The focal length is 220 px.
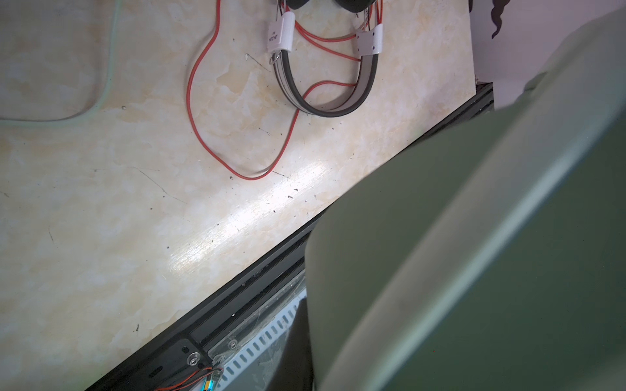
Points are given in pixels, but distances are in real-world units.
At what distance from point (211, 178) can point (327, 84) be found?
0.699 feet

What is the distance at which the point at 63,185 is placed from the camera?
21.1cm

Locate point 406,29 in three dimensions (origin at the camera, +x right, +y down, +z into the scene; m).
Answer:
(0.166, -0.269, 0.404)

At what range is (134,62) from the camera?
0.223 meters

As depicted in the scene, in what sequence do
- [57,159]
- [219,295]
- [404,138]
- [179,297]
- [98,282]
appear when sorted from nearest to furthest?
1. [57,159]
2. [98,282]
3. [179,297]
4. [219,295]
5. [404,138]

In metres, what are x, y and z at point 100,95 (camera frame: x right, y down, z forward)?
(-0.212, -0.082, 0.214)

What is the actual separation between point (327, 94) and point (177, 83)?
0.651ft

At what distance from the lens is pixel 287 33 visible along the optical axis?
240 millimetres

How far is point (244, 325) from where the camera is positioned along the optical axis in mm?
324

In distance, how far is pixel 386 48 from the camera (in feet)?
1.272

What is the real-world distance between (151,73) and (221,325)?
0.311 meters

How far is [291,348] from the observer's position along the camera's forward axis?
0.220 feet

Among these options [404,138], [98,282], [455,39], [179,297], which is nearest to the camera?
[98,282]

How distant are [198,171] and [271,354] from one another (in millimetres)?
295

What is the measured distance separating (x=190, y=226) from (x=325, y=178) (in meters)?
0.203

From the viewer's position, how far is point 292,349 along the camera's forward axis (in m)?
0.067

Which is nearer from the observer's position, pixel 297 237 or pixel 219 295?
pixel 219 295

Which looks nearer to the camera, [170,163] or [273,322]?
[170,163]

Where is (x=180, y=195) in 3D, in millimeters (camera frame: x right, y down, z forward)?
(-163, 11, 262)

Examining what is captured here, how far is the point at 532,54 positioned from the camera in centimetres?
50.4

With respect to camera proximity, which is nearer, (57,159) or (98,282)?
(57,159)

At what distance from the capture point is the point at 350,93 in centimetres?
36.3

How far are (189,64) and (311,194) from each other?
0.224 meters
